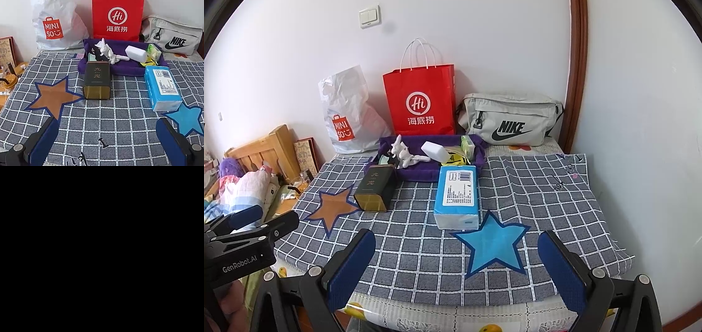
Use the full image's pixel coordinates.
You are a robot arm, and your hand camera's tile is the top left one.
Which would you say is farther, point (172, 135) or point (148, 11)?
point (148, 11)

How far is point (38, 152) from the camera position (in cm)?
7.5

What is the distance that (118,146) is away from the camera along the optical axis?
32.0 cm

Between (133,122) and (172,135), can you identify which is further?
(133,122)

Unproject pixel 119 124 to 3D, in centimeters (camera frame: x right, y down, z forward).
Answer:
(4.7, 11.4, 36.3)

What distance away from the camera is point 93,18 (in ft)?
1.89

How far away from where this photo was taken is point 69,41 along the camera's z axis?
22.94 inches

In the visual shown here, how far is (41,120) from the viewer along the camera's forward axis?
0.36 metres

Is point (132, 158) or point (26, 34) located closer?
point (132, 158)

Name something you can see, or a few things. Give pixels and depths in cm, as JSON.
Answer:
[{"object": "white plush toy", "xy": [109, 53], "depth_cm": 51.8}, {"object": "green packet", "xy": [154, 51], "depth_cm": 54.4}, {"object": "red bag", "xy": [118, 14], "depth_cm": 55.0}, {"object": "purple tray", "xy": [127, 70], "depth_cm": 48.8}, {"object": "checked cloth", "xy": [127, 128], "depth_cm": 35.4}, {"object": "white block", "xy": [136, 53], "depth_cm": 49.3}]

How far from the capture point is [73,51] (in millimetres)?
616

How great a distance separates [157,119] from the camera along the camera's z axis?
1.207 ft

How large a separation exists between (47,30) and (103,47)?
25.7 centimetres

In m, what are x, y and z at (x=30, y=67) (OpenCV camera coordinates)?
(-0.305, -0.063, 0.525)

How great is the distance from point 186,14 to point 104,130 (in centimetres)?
77.5

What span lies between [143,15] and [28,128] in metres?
0.73

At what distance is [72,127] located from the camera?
1.156 ft

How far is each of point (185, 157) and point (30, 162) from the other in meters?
0.09
